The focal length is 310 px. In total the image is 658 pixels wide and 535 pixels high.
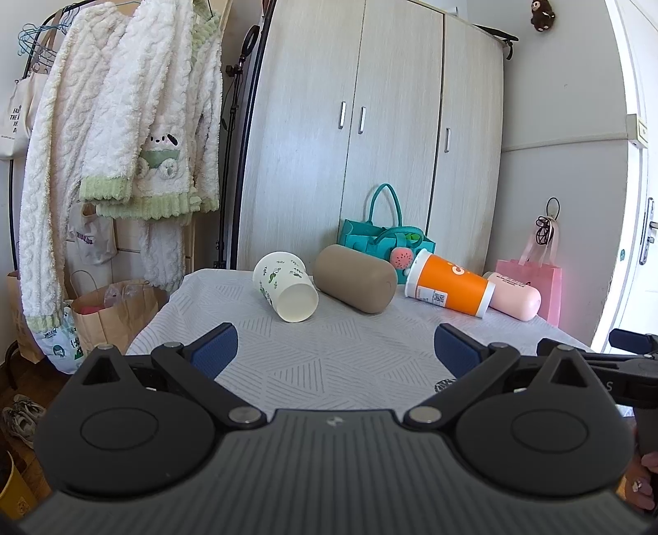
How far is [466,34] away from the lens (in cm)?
97.5

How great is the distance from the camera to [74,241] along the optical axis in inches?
36.29

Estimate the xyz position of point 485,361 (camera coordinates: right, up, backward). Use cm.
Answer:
(4.5, -3.2, -7.9)

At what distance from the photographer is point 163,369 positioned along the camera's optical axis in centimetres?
7.6

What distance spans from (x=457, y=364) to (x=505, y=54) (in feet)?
5.026

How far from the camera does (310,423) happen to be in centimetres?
5.7

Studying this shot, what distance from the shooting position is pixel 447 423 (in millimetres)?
56

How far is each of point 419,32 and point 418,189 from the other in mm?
646

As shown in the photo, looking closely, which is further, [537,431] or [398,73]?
[398,73]

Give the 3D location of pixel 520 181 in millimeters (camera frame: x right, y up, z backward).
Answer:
(769, 295, -1061)

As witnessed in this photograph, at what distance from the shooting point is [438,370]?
27.4 centimetres

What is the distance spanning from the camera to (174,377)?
0.071 metres

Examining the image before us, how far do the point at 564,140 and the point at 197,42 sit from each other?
121.5 cm

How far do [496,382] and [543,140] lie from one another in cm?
122.7

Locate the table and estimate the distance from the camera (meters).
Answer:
(329,362), 0.273 meters

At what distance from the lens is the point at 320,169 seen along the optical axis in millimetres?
983

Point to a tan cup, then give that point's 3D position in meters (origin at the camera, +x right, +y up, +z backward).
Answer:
[355, 278], at (0.030, -0.032, -0.398)

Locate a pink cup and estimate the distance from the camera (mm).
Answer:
[514, 295], 438 mm

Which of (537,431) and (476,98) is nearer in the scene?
(537,431)

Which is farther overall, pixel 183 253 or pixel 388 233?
pixel 183 253
